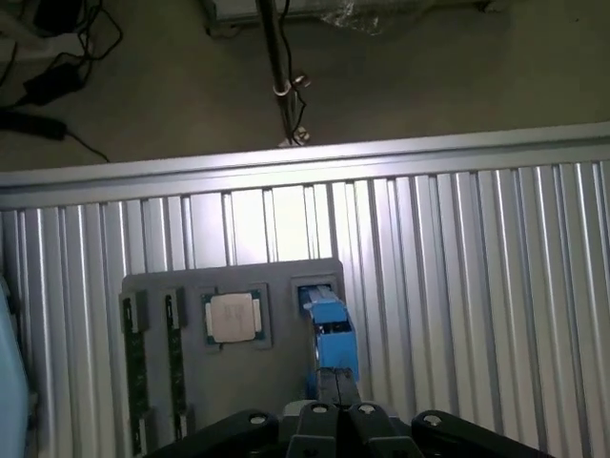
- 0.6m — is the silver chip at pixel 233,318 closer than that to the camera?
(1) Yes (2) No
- (1) Yes
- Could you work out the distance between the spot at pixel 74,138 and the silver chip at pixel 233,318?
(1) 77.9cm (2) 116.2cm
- (2) 116.2cm
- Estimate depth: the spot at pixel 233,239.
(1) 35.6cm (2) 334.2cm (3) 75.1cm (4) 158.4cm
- (1) 35.6cm
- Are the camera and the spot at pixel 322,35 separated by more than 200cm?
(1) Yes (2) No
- (2) No
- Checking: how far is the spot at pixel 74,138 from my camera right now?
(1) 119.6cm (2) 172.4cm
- (1) 119.6cm
